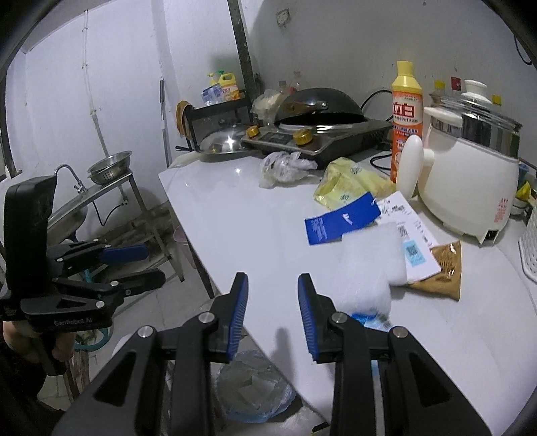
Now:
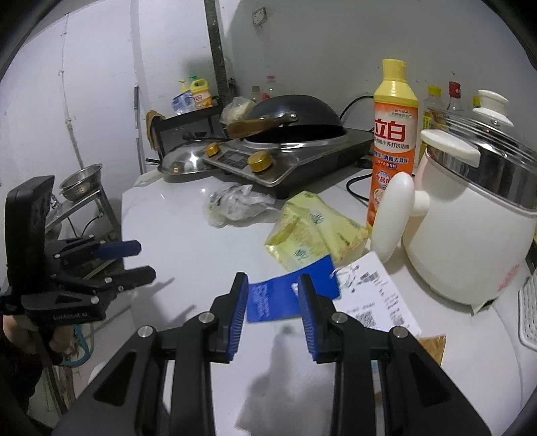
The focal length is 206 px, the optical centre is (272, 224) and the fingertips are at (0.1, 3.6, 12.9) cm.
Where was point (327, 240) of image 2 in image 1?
[365, 183]
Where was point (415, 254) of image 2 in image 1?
[428, 195]
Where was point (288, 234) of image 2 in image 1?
[333, 186]
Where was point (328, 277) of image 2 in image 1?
[370, 205]
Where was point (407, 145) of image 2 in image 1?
[416, 120]
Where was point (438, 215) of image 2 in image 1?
[441, 163]
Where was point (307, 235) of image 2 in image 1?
[348, 184]
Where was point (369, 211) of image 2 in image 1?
[392, 171]
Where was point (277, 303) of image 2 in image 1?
[332, 229]
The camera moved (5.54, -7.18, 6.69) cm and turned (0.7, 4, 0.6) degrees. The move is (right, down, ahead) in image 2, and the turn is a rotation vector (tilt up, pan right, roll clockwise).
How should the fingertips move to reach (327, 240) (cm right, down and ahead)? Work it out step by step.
Same point in image 1: (365, 183)
Lens distortion: too large to triangulate
Depth by eye ~ 20.7 cm
Right of the camera ~ 5.7 cm
Down from the camera ~ 1.7 cm
From the fingertips = (right, down, depth) - fingertips = (5.7, 1.7, 20.7) - (0.1, 3.6, 12.9) = (5.6, -1.9, 7.8) cm
Between the fingers? no
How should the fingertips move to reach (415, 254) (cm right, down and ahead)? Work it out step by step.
Same point in image 1: (428, 195)
Lens distortion: too large to triangulate
Depth by eye ~ 18.0 cm
Right of the camera ~ 15.2 cm
Down from the camera ~ 3.1 cm
From the fingertips = (right, down, depth) - fingertips = (15.2, 3.1, 18.0) - (0.1, 3.6, 12.9) = (15.1, -0.5, 5.1) cm
Between the fingers? no
